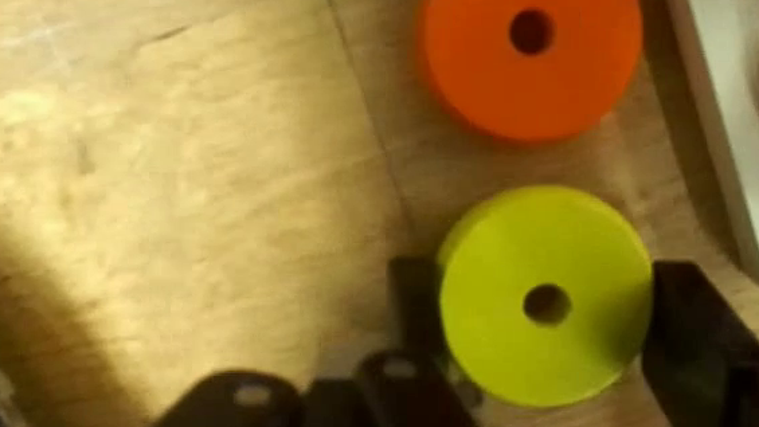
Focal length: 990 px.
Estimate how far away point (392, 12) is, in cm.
17.0
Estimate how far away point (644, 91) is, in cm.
17.4
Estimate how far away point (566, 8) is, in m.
0.161
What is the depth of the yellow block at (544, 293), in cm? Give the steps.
Real size ≈ 3.5 cm
Edges: (544, 187), (544, 406)
Size in the image = 406 − 187 = 219 px
Distance = focal length × real size ÷ size in the image = 990 × 3.5 ÷ 219 = 15.8 cm
